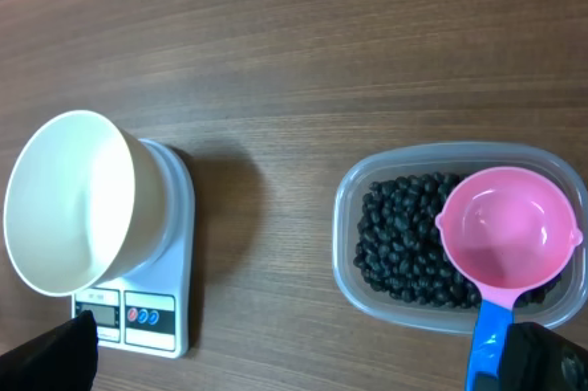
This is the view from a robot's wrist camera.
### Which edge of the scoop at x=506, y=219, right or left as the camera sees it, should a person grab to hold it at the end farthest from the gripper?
Right.

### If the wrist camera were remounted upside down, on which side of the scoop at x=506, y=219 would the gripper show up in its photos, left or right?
Right.

